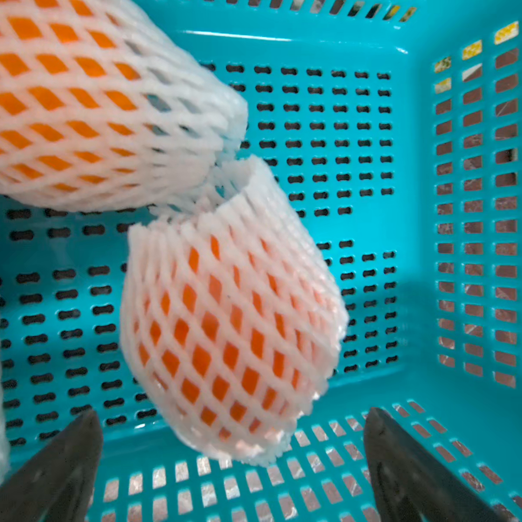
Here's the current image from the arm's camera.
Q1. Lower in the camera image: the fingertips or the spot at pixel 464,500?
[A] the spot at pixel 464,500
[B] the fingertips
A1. A

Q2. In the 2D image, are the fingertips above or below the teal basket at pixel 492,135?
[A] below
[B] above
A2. A

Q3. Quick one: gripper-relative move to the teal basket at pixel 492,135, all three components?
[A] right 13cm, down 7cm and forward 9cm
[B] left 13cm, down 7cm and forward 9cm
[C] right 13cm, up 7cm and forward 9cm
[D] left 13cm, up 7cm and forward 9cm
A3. C

